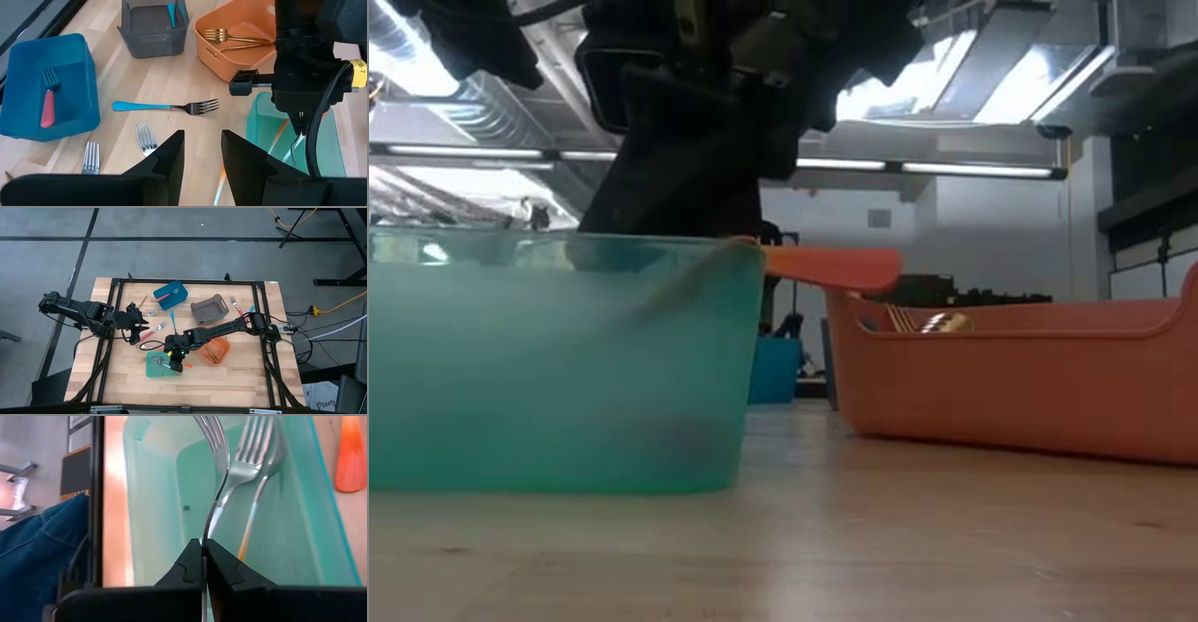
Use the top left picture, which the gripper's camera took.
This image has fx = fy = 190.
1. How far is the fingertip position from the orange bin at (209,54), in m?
0.277m
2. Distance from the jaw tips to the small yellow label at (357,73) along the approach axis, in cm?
8.8cm
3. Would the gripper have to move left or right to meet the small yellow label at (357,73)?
right
